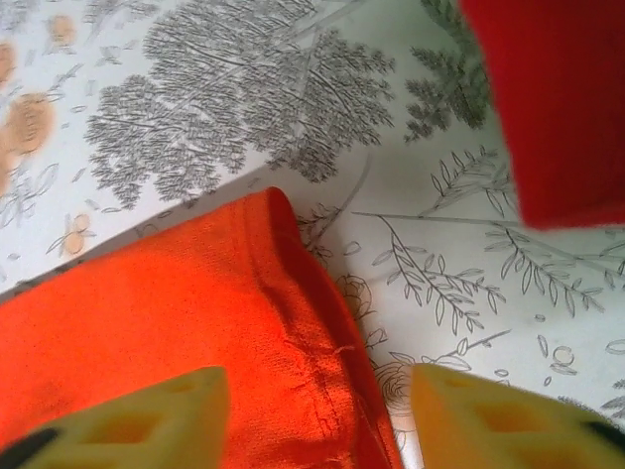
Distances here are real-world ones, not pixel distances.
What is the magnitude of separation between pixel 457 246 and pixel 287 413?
0.283 ft

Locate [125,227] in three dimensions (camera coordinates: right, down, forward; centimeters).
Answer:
(-8.7, -0.3, 18.0)

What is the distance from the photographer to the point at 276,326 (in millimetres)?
139

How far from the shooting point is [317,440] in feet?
0.450

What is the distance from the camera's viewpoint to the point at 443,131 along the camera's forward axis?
0.135 m

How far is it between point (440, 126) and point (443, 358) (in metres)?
0.082

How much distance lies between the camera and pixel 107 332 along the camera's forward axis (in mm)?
167

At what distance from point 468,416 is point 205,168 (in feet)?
0.450

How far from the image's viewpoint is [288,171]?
15.4 centimetres

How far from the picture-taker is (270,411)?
0.144 metres

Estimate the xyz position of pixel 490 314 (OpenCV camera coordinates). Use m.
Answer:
(0.061, 0.028, 0.132)

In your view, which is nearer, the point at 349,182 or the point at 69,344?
the point at 349,182

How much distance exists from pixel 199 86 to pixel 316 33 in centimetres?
5.5

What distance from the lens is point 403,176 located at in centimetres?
14.0

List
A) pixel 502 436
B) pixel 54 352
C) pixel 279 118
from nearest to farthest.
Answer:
pixel 502 436 < pixel 279 118 < pixel 54 352

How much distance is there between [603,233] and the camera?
12.1cm

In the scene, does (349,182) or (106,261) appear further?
(106,261)

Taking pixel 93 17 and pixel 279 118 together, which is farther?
pixel 93 17

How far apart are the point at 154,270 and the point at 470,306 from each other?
0.399 feet

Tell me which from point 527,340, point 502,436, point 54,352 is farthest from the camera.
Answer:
point 54,352

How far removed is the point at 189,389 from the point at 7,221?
190 mm

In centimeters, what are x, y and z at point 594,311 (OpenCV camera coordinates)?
(9.0, 2.5, 12.2)

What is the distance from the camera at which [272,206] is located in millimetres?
142
